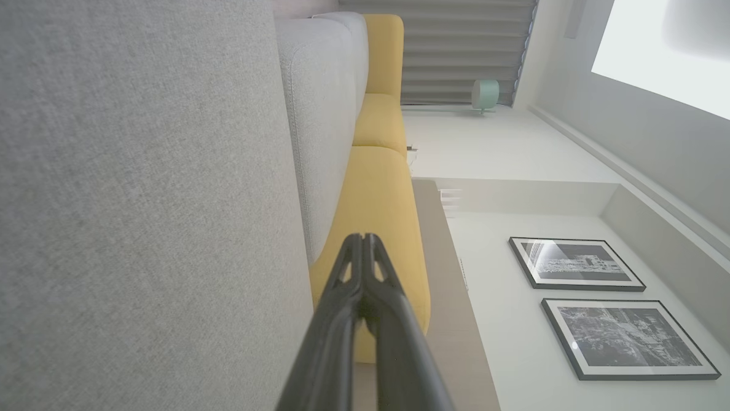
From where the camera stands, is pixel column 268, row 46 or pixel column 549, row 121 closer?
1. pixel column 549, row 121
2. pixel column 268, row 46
2.

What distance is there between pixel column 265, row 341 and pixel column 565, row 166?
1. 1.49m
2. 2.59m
2.

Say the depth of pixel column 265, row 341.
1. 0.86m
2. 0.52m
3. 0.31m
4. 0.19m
3.

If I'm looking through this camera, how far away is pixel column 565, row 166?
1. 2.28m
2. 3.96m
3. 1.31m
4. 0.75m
1.

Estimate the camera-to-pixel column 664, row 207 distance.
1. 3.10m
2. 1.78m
2.

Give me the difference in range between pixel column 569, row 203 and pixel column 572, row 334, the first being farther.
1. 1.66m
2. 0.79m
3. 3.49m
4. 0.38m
2.

